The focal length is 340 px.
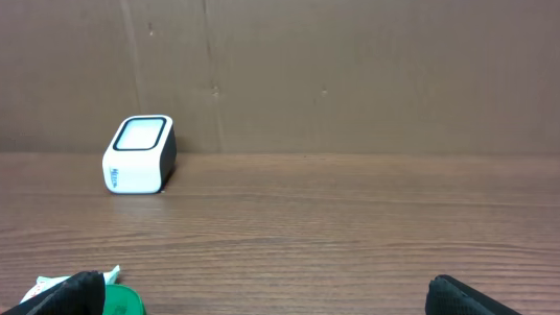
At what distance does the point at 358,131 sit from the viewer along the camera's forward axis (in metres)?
0.61

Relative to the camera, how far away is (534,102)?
560 mm

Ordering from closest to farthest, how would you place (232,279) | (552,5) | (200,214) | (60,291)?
(60,291) < (232,279) < (200,214) < (552,5)

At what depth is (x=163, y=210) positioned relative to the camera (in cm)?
46.8

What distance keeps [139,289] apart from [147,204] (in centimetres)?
16.8

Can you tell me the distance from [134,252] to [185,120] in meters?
0.30

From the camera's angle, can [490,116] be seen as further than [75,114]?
No

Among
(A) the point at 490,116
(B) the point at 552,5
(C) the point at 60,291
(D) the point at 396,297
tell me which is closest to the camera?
(C) the point at 60,291

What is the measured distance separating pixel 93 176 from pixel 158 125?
152mm

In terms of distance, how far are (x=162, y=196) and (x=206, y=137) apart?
17.2cm

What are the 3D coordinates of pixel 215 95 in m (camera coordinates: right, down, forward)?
(-0.115, -0.111, 0.605)

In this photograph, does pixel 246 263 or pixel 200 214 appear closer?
pixel 246 263

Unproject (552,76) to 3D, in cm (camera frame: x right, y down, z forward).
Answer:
(42.2, -12.5, 54.2)

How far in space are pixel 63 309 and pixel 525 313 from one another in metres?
0.36

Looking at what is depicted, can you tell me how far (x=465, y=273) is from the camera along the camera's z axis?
0.34 metres

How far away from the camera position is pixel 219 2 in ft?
1.78

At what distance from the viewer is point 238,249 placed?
1.269ft

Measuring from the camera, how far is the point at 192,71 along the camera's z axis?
59.2 cm

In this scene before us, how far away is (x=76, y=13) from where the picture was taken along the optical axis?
56.9cm

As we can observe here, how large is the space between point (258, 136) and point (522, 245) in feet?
1.38

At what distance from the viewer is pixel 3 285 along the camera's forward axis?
1.120 feet

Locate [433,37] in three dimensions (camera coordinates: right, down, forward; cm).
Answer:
(23.6, -18.6, 53.6)

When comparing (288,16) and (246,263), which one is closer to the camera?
(246,263)
